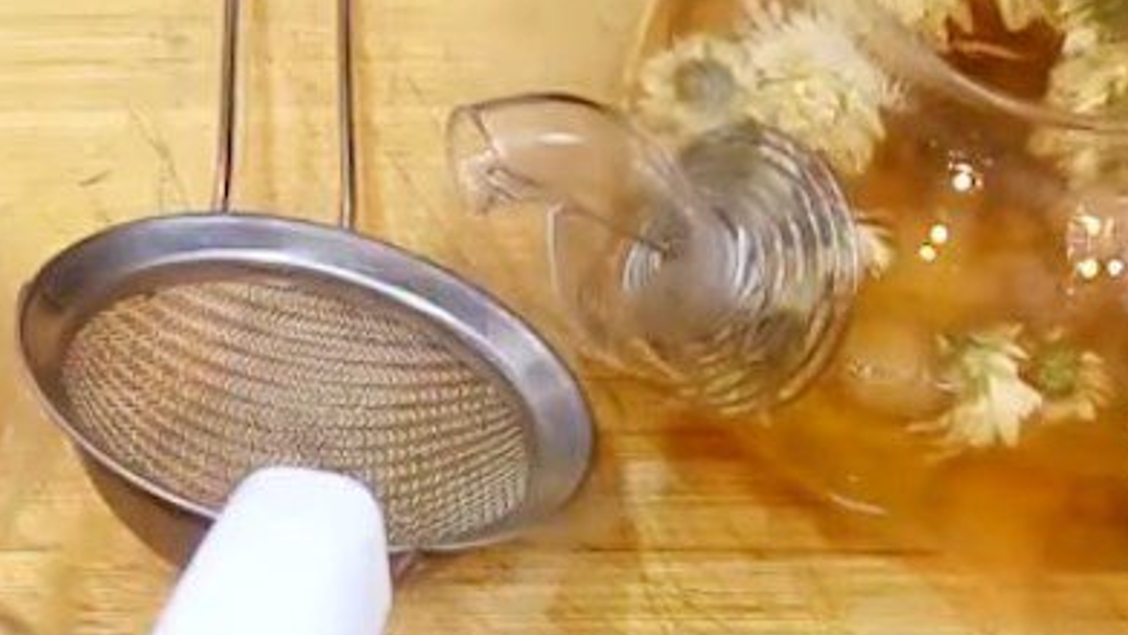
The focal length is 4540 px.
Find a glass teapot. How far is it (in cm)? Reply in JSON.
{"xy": [1083, 96], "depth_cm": 61.0}
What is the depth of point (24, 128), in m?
0.673
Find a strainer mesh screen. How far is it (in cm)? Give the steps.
Pixel: (295, 399)
Opposite edges: (64, 353), (526, 451)
Span in the image = √((526 - 64)² + (451 - 353)²) = 472 px
Real span ≈ 6.4 cm
Distance = focal length × real span / span in the image = 4540 × 6.4 / 472 = 61.6 cm
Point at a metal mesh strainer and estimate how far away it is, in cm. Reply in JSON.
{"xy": [298, 327], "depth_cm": 61.8}
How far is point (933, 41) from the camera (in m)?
0.616
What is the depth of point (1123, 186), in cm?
61.0
